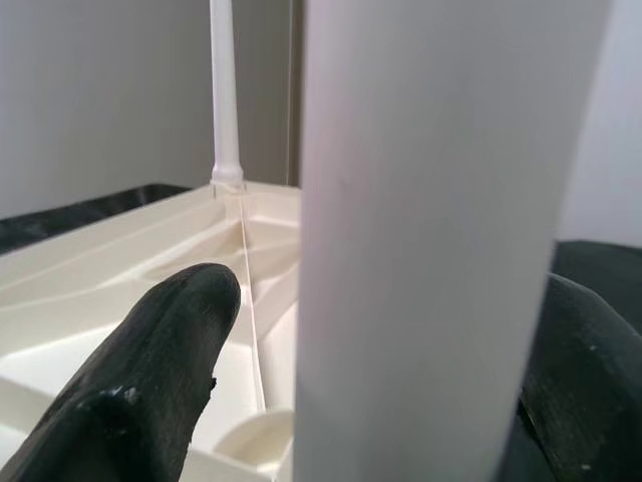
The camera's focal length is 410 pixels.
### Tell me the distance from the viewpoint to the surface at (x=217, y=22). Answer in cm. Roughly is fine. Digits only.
53

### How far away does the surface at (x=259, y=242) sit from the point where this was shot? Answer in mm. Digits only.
429

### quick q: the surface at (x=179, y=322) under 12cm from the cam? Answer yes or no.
yes

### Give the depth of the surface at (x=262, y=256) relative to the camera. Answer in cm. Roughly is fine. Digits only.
38

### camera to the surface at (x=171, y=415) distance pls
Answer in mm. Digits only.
64

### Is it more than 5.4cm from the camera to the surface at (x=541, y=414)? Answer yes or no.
yes

